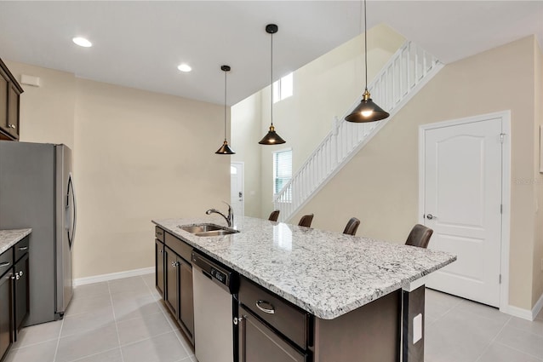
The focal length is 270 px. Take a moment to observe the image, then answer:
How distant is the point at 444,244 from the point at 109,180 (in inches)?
183

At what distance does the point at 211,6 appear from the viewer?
2311 millimetres

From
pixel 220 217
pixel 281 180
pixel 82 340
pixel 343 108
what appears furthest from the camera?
pixel 281 180

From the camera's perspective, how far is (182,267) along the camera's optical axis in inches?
88.5

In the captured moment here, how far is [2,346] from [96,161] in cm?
250

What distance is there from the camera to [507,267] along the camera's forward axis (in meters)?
2.84

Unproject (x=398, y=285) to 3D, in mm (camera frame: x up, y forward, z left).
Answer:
(-441, 1133, -535)

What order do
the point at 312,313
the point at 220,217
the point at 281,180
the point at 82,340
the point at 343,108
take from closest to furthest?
the point at 312,313 < the point at 82,340 < the point at 220,217 < the point at 343,108 < the point at 281,180

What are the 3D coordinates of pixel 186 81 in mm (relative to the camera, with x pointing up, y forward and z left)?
(1451, 3926, 1235)

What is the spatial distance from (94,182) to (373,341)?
13.3 feet

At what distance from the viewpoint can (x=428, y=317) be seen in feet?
8.95

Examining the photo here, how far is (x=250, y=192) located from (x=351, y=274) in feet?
22.8

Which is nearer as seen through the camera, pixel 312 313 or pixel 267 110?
pixel 312 313

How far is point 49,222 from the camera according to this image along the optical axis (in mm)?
2620

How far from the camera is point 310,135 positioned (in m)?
6.80

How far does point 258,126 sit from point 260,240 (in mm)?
6663

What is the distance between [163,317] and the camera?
2767 mm

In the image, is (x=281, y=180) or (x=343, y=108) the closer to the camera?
(x=343, y=108)

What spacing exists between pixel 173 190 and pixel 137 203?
0.58 m

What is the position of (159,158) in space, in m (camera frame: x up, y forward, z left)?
(0.36, 4.36, 1.81)

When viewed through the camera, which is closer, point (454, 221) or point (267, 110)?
point (454, 221)

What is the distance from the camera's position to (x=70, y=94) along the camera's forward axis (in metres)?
3.60

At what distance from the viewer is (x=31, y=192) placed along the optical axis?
2546 mm
